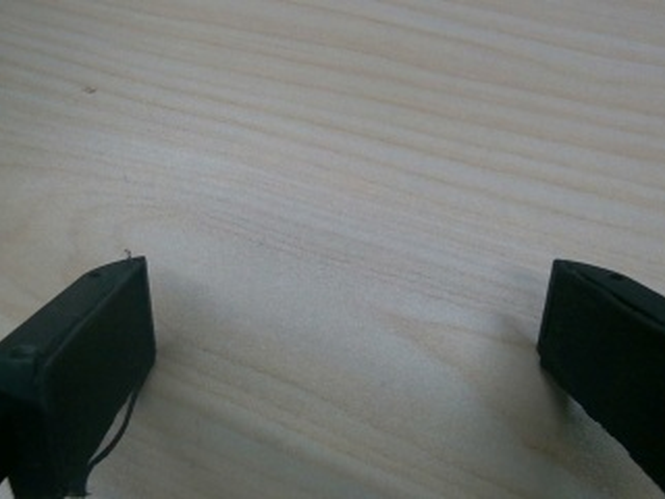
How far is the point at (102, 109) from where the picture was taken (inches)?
5.2 inches.
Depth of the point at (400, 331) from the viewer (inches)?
4.1 inches.
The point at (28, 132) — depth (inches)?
5.0 inches.
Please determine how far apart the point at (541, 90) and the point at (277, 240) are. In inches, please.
3.8 inches.
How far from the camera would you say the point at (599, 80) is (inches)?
5.8 inches.
